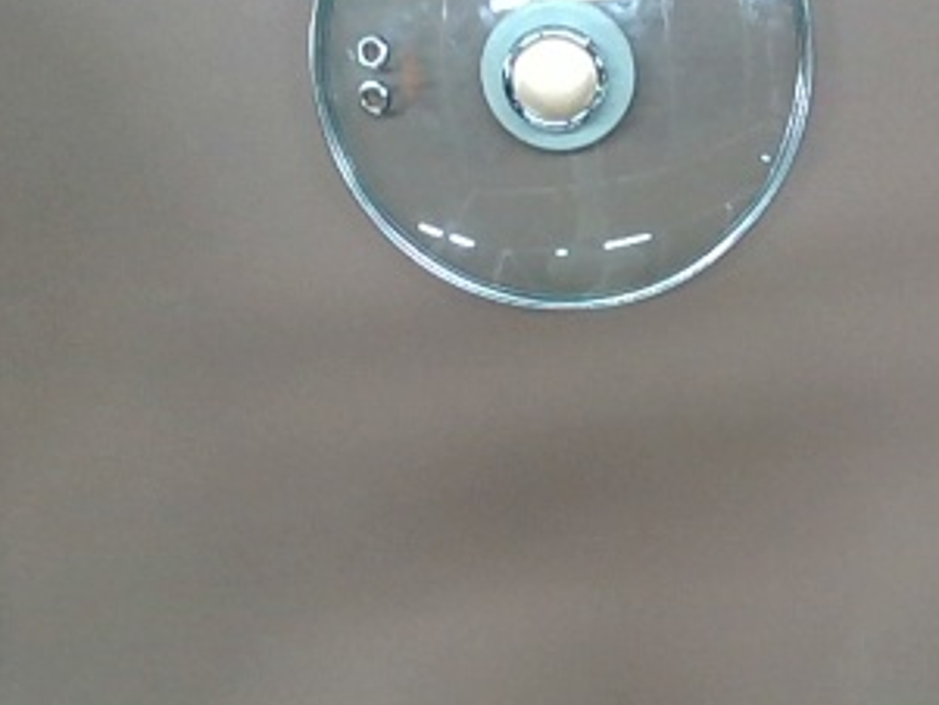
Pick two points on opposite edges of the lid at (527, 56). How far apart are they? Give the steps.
True size ≈ 23.8 cm
Edge pixels: (313, 56), (809, 56)
Size in pixels = 809 − 313 = 496 px
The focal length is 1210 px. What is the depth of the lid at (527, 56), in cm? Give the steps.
Distance = focal length × true size / size in pixels = 1210 × 23.8 / 496 = 58.1 cm
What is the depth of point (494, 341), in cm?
61.9
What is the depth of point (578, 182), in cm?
59.8
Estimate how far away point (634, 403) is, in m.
0.631
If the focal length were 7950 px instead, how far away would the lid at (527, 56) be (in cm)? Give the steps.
Distance = focal length × true size / size in pixels = 7950 × 23.8 / 496 = 381.5 cm
